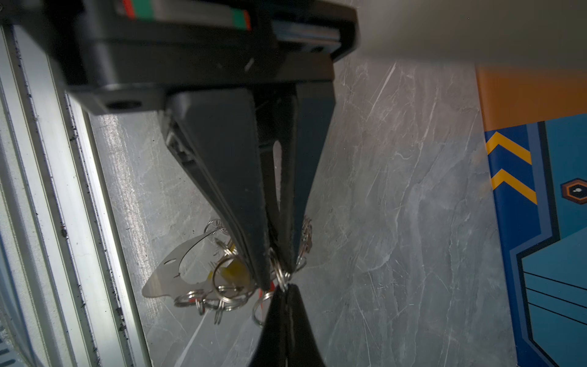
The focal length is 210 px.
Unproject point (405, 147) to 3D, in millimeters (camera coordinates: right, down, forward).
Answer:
(224, -53, 387)

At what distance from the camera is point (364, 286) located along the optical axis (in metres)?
0.35

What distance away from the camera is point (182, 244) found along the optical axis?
0.843 ft

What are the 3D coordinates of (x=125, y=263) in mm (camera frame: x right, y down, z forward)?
(-186, 94, 239)

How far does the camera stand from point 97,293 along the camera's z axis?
0.23 m

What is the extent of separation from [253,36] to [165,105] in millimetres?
32

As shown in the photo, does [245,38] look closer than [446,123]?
Yes

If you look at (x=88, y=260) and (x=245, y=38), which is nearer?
(x=245, y=38)

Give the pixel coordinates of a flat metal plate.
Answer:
[165,279]

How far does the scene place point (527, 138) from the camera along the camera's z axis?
0.44 metres

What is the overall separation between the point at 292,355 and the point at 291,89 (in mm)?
79

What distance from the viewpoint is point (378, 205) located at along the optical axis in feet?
1.19

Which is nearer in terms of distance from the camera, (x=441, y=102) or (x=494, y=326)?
(x=441, y=102)

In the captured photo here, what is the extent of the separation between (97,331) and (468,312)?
2.118 ft

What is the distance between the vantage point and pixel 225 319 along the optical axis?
0.27m

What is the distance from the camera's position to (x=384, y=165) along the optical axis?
36.9 cm

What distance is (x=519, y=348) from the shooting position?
1.699 ft

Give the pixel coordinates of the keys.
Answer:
(233, 273)

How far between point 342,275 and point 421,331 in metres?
0.22
